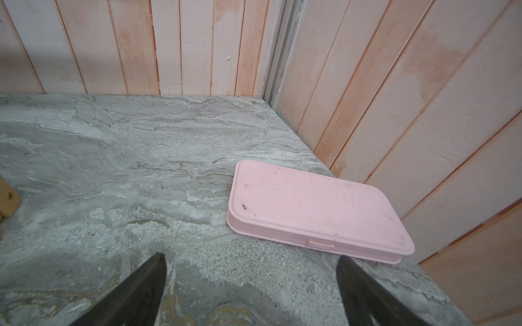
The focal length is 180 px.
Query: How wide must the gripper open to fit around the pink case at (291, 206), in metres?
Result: 0.094 m.
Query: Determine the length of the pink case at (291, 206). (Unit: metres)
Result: 0.207 m.
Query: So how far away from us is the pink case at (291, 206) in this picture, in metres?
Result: 0.203 m.
